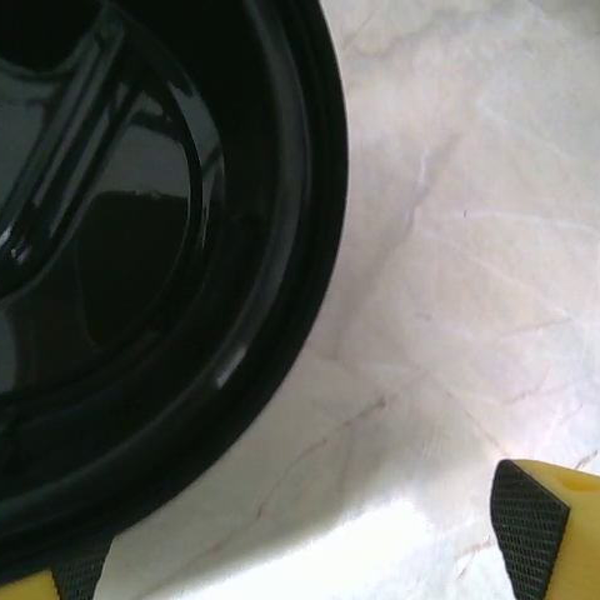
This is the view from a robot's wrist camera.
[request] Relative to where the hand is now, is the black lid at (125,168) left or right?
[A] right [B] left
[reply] [B]
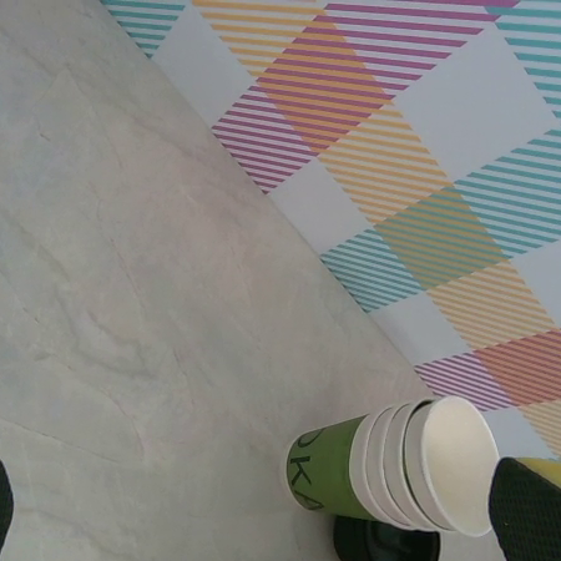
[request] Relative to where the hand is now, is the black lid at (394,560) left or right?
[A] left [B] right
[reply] [B]
